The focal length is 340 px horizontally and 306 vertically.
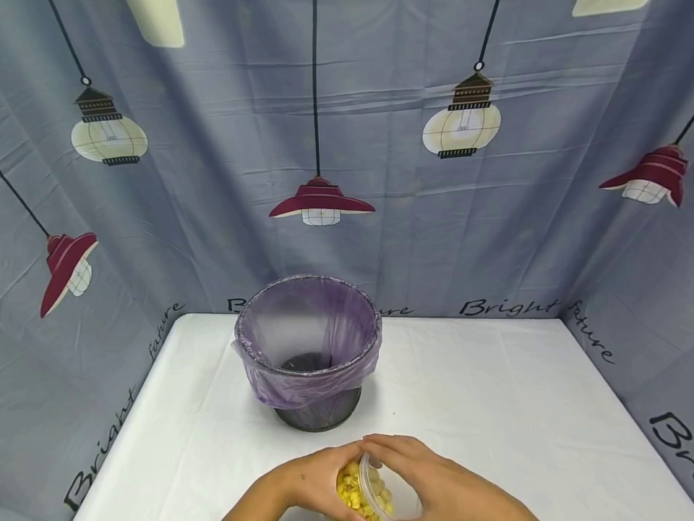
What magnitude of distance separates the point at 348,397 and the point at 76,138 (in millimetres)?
701

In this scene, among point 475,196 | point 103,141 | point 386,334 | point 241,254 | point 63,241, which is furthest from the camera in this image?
point 386,334

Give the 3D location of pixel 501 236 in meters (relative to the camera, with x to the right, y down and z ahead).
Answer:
(0.311, -0.055, 0.744)

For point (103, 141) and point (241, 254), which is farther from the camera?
point (241, 254)

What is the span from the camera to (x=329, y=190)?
64.1 cm

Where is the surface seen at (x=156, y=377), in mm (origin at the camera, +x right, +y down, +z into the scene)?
(-435, 297, 739)

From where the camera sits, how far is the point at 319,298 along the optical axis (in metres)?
0.69

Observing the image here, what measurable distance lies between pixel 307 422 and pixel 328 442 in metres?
0.06

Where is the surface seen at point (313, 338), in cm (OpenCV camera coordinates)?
(-7.3, 18.5, 73.5)

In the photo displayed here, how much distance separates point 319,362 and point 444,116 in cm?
57.1

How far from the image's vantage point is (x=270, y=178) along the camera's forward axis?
24.08 inches

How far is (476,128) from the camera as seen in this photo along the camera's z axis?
1.936 feet

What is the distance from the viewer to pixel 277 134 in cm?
57.0

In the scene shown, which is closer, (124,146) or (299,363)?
(124,146)

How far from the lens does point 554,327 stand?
921 millimetres

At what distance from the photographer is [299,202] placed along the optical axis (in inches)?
25.81

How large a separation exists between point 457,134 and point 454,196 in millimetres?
126

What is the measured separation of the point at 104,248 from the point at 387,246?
0.56 meters

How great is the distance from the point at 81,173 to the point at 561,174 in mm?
848

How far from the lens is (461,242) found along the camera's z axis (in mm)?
737

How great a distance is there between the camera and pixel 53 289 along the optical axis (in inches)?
17.85

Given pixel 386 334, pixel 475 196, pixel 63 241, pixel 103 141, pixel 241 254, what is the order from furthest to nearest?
1. pixel 386 334
2. pixel 241 254
3. pixel 475 196
4. pixel 103 141
5. pixel 63 241

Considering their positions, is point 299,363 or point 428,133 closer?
point 428,133
